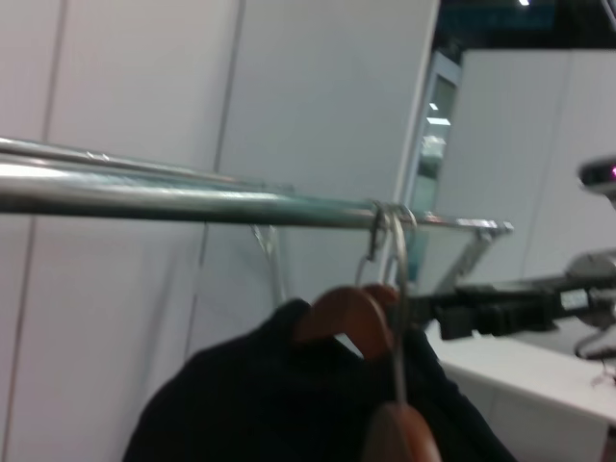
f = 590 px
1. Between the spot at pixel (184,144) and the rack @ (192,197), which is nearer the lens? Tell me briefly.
Pretty sure it's the rack @ (192,197).
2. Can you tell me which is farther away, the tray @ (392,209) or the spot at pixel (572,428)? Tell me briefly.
I can't tell, because I don't see any tray.
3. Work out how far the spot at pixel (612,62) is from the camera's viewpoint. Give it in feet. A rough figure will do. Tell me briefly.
The camera is 7 feet from the spot at pixel (612,62).
